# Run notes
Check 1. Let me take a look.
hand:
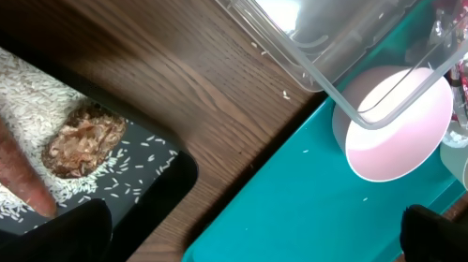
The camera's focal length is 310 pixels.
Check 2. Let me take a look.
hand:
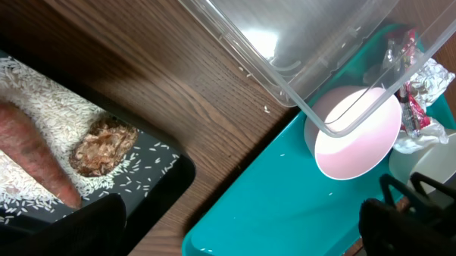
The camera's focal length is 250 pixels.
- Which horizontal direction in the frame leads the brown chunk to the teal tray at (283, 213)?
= right
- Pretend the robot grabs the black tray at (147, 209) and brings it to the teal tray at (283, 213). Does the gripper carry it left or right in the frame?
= right
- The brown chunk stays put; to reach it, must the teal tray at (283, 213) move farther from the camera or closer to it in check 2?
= closer
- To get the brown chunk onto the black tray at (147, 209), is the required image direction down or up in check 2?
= down
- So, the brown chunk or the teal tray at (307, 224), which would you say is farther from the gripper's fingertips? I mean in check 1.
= teal tray
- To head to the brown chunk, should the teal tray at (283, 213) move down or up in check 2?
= up
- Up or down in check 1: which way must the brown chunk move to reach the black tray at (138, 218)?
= down
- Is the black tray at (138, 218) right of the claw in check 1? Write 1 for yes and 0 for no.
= 0
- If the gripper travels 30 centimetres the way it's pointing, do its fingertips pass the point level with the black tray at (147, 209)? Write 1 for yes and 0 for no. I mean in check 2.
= 1
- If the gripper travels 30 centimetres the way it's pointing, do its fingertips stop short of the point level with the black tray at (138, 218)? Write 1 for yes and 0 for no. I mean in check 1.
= 0
